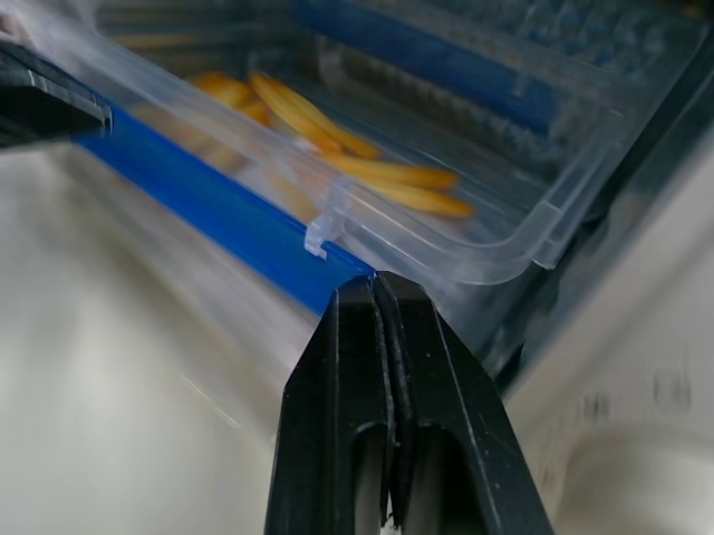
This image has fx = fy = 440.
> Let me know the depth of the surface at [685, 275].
~3.3 inches
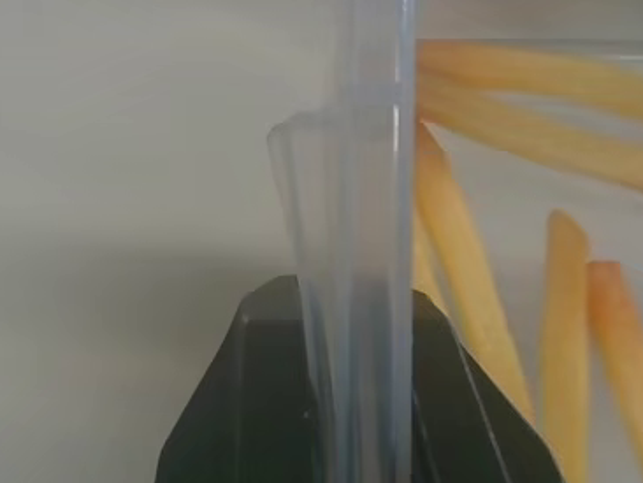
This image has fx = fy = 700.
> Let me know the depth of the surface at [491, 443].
~2.7 inches
